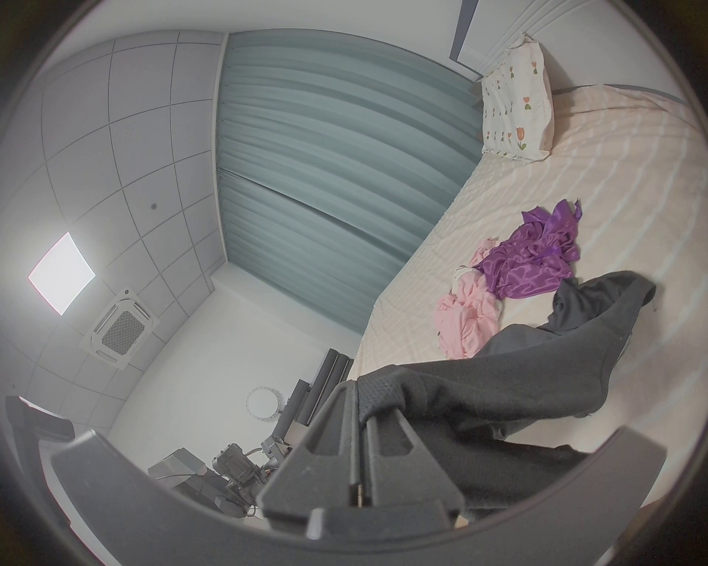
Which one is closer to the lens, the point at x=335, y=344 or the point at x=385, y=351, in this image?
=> point at x=385, y=351
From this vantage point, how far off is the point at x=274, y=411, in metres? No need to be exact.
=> 2.3
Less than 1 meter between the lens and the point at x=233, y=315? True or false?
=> False.
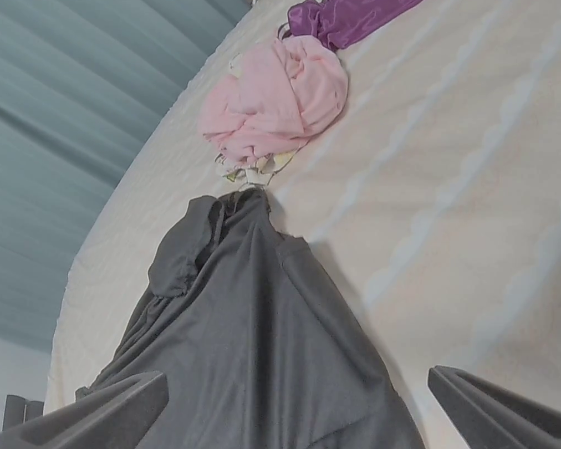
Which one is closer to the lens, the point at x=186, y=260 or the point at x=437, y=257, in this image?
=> point at x=437, y=257
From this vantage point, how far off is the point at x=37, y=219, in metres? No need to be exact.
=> 1.4
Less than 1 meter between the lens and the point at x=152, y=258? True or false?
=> True.
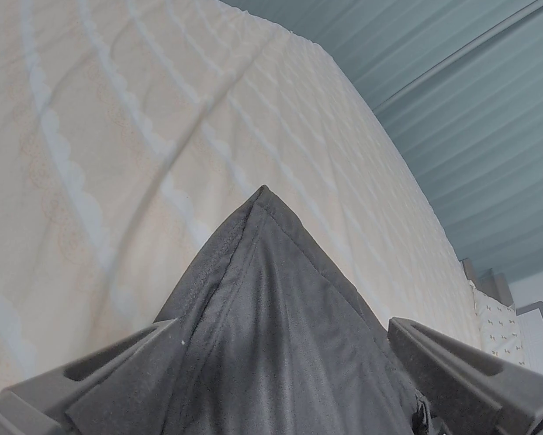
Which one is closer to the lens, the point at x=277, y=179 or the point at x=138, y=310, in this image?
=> point at x=138, y=310
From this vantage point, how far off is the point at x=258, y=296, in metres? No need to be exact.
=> 0.2
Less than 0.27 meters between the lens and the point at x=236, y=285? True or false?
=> True.
